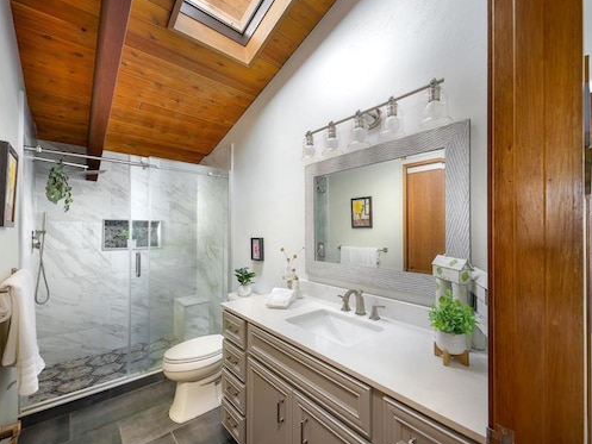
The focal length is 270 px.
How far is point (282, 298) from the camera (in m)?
1.72
